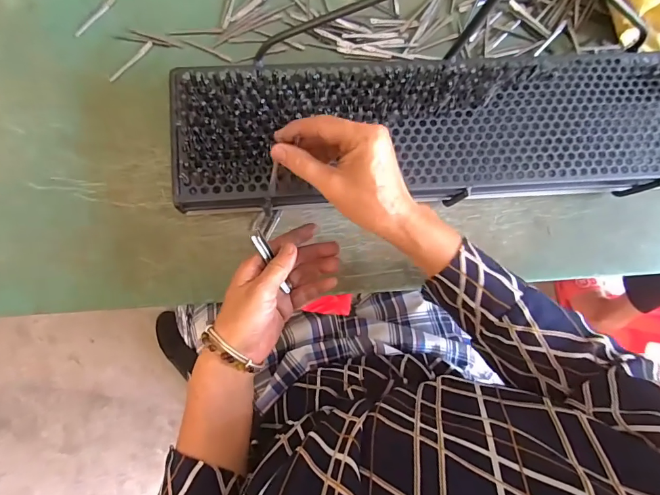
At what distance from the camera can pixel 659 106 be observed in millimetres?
478

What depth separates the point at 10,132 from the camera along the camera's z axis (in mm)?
435

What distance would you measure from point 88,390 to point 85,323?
17.2 cm

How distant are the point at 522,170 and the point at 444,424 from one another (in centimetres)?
28.1

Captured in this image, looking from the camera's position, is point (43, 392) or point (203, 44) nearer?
point (203, 44)

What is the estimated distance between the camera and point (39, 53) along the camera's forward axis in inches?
17.61

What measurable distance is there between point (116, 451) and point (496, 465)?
109.7 centimetres

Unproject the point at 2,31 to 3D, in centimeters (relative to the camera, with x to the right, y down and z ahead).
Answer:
(-37.9, -24.9, 44.2)

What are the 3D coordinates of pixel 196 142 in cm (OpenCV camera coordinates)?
(-13.3, -10.3, 39.0)

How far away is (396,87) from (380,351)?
29.7cm

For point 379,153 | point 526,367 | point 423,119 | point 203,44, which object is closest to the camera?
point 379,153

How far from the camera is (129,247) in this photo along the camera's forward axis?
1.429 ft

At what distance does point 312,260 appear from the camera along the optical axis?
0.401 m

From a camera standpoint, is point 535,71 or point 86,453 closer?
point 535,71

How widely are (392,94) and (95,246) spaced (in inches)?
14.29

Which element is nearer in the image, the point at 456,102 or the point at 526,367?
the point at 526,367

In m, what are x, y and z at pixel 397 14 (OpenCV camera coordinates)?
(0.084, -0.295, 0.521)

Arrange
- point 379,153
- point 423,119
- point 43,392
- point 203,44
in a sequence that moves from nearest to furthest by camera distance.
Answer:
1. point 379,153
2. point 423,119
3. point 203,44
4. point 43,392

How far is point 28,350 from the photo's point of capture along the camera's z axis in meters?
0.950

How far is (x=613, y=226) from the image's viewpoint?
1.742ft

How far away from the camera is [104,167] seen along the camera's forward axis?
1.477 ft

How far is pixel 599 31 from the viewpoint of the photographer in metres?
0.557

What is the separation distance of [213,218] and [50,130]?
212 mm
